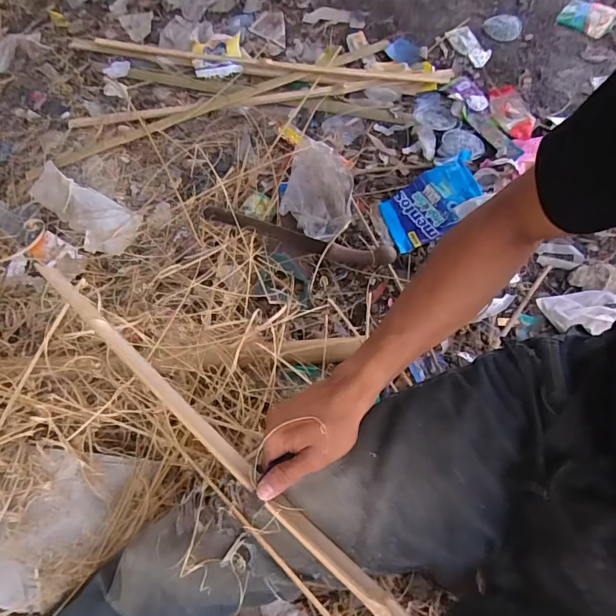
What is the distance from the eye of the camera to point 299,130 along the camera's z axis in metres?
0.971

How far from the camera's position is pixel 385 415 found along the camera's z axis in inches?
18.11

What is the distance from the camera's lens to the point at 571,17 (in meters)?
1.034

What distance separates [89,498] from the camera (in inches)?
23.27

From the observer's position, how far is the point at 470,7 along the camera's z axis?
108.0 cm

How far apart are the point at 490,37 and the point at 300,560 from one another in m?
1.164

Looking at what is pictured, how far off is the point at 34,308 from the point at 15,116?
57.7 centimetres

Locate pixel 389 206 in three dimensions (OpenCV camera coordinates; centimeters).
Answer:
(16.6, -20.4, 88.1)

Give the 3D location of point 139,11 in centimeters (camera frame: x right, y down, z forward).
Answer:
(-44.7, -78.6, 118.5)

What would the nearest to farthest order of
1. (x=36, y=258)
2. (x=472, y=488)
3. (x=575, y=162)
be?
(x=575, y=162)
(x=472, y=488)
(x=36, y=258)

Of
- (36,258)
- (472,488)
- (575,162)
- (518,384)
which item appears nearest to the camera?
(575,162)

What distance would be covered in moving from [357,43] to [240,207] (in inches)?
20.88

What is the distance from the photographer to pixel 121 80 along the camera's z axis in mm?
1092

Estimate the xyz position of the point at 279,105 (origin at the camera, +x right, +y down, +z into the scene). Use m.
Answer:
(-0.063, -0.465, 1.013)

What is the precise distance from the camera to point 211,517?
1.398 feet

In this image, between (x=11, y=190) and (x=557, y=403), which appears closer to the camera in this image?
(x=557, y=403)

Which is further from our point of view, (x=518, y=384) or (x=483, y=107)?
(x=483, y=107)

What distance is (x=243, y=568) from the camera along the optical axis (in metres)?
0.398

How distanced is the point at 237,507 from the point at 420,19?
1.159m

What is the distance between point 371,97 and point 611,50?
0.563 meters

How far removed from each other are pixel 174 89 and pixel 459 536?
110.3 cm

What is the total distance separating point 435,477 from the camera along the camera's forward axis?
1.337 feet

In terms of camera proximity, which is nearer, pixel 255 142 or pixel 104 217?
pixel 104 217
